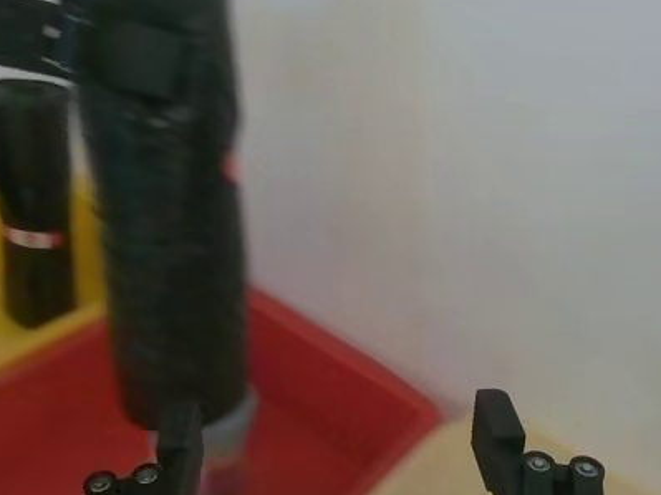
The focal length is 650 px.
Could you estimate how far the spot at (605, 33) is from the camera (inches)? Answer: Depth: 10 inches.
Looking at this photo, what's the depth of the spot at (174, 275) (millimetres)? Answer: Around 208 millimetres.
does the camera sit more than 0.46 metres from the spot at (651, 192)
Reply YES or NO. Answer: NO.
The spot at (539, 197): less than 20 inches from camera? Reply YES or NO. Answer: YES.
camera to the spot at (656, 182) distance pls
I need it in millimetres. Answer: 272 millimetres, roughly.
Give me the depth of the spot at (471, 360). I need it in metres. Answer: Looks like 0.36 metres.
